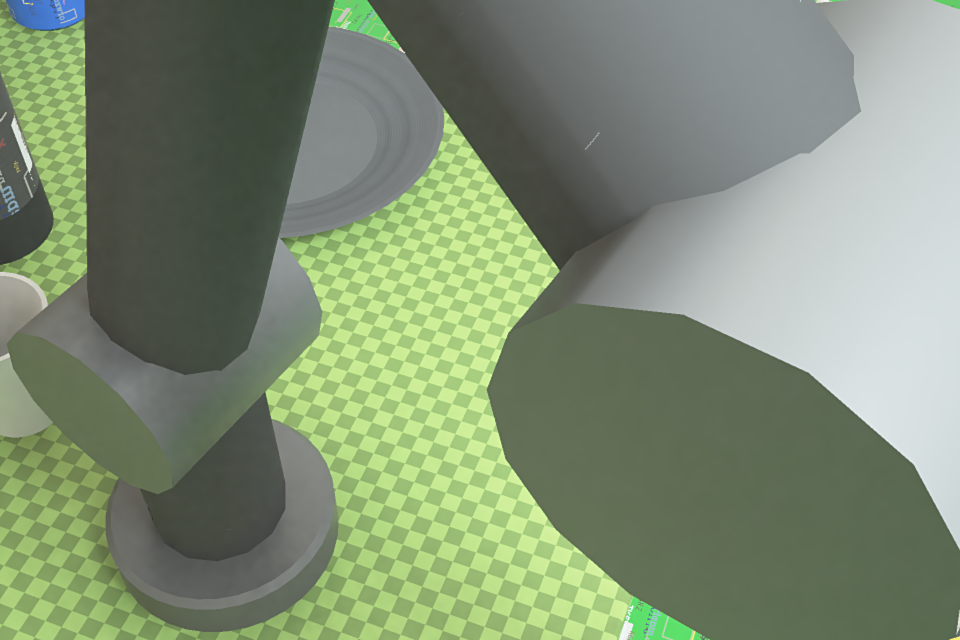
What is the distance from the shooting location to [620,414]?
0.227 metres

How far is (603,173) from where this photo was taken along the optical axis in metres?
0.230

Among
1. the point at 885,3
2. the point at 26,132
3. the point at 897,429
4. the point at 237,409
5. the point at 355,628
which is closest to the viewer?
the point at 897,429

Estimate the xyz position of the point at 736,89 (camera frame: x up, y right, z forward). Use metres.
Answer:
(0.043, 0.047, 0.223)

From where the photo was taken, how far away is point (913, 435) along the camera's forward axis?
193mm

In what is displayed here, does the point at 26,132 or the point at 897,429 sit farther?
the point at 26,132

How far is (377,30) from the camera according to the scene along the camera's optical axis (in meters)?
2.448

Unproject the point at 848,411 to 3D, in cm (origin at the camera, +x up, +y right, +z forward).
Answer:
(-1.4, 5.8, 19.1)

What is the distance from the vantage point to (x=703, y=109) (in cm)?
22.3

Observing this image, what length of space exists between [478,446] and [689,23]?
0.547 m

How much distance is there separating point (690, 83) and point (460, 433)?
550 mm

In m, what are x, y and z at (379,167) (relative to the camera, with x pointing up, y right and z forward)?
(0.114, -0.075, 0.904)

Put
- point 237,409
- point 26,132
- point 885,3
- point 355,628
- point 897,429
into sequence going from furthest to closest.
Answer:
point 26,132 > point 355,628 > point 237,409 > point 885,3 > point 897,429

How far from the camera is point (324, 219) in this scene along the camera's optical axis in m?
0.856

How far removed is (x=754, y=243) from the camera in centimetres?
20.8

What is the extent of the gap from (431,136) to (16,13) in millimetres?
384

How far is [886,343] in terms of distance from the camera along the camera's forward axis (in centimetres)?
19.9

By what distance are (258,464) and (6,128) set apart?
32.5 cm

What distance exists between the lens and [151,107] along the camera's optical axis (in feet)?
1.220

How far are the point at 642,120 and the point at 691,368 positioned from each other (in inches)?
1.96

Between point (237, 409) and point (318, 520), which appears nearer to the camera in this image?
point (237, 409)

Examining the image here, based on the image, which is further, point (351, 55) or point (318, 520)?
point (351, 55)

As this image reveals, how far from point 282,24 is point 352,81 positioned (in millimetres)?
633
